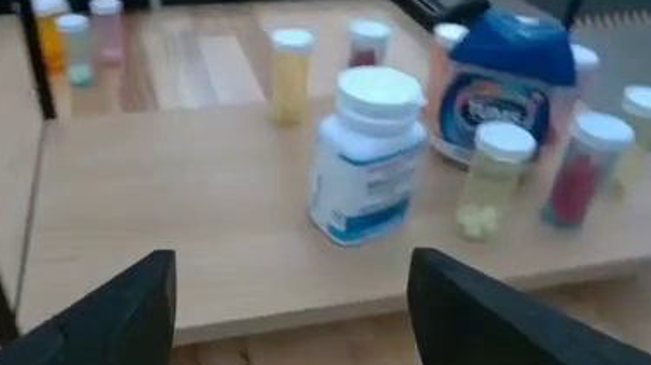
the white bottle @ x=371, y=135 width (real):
0.052 m
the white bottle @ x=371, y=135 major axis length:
0.091 m
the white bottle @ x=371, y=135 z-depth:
0.261 m
